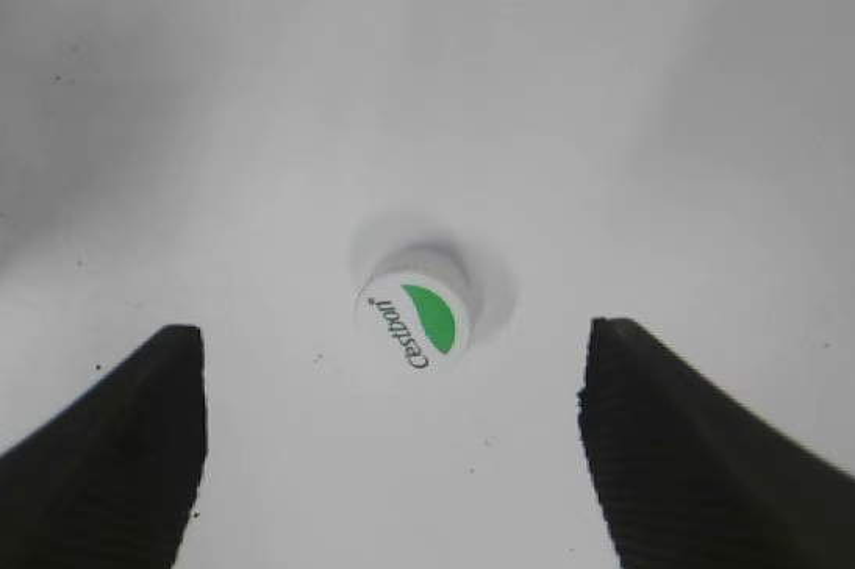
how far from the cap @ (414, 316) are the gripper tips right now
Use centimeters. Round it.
approximately 9 cm
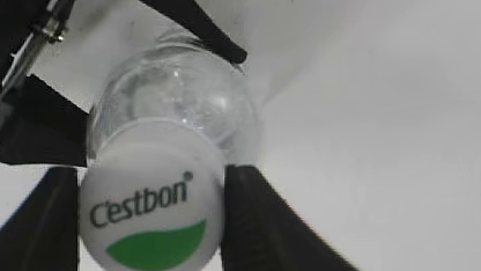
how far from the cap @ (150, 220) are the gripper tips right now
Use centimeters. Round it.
approximately 1 cm
